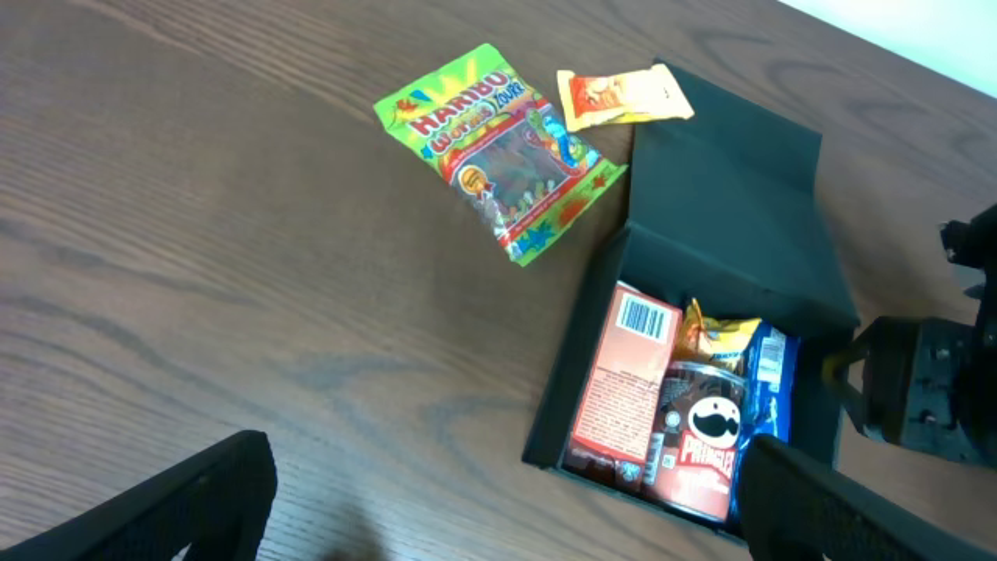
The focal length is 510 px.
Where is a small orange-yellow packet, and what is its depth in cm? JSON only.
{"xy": [639, 95], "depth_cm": 47.2}
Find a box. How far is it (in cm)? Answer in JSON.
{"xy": [722, 240], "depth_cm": 39.2}
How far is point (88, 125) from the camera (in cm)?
39.7
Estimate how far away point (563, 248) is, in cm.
44.3
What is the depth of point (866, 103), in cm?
55.9
